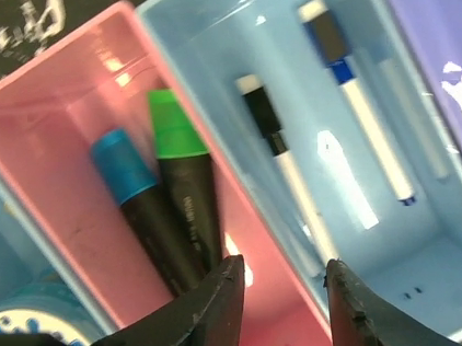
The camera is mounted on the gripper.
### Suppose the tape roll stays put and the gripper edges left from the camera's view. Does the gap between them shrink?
yes

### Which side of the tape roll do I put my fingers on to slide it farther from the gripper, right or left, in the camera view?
right

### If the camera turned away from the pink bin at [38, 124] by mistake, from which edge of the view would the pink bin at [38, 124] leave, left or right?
left

